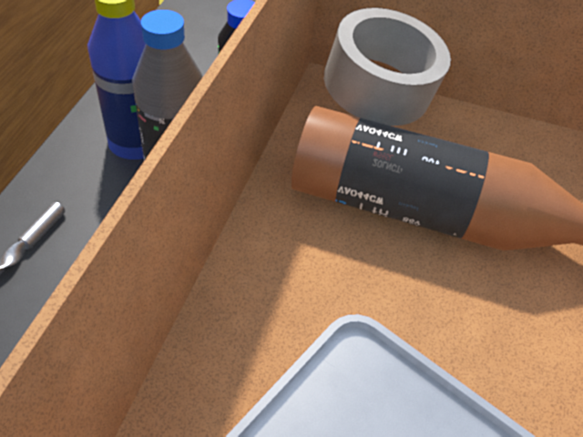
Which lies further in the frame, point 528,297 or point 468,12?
point 468,12

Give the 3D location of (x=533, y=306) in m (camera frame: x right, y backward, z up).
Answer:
(0.196, -0.498, -0.071)

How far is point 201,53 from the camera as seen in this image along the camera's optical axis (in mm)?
686

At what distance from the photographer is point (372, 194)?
503 mm

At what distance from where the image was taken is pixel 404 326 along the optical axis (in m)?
0.476

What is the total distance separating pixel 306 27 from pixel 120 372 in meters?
0.393

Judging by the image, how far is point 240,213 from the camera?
53.6 centimetres

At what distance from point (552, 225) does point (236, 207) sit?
0.856ft

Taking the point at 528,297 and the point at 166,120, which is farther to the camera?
the point at 528,297

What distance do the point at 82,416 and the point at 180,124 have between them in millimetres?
176

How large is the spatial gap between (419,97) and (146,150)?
23.5 centimetres

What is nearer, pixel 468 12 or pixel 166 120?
pixel 166 120

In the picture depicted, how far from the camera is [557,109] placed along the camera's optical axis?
63.4cm

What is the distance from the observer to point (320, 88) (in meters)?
0.657

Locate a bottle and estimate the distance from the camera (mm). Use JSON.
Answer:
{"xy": [455, 189], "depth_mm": 485}

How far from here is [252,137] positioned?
1.746 feet

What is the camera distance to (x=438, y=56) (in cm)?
53.4

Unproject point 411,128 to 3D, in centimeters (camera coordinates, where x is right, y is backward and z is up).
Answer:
(12.2, -62.6, 9.2)
